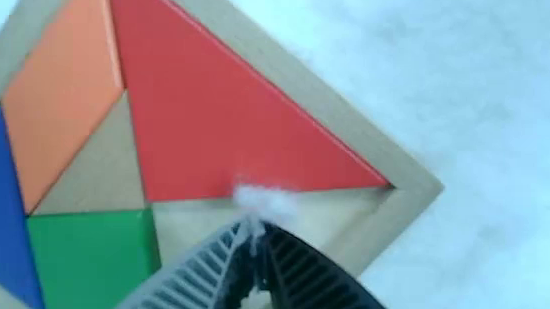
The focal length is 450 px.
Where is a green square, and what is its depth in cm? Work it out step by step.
Pixel: (90, 256)
Edges: (36, 271), (159, 263)
Apparent span = √((159 - 36)² + (271 - 263)²) = 123 px
Real span ≈ 4.0 cm
Distance = focal length · real span / apparent span = 450 · 4.0 / 123 = 14.6 cm
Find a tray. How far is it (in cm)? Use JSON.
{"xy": [414, 182], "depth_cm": 12.6}
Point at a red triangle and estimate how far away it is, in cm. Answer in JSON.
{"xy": [221, 110], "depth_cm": 12.6}
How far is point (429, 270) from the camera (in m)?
0.136
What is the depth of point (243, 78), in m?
0.124
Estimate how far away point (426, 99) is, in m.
0.124
